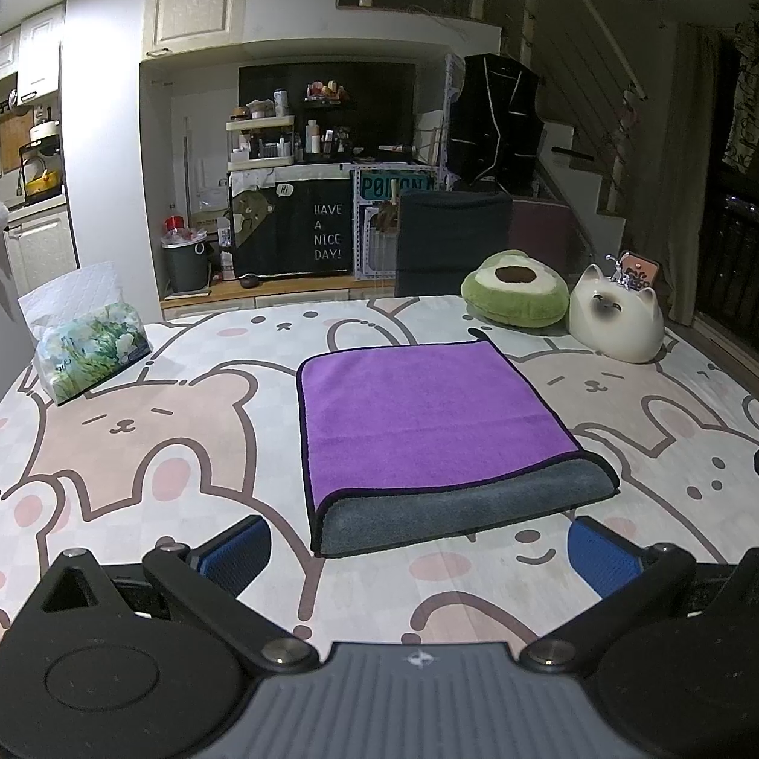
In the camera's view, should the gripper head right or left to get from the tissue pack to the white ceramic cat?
Right.
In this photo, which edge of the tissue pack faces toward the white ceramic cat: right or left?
Right.
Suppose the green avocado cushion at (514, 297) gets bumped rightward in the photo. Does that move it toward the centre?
No.
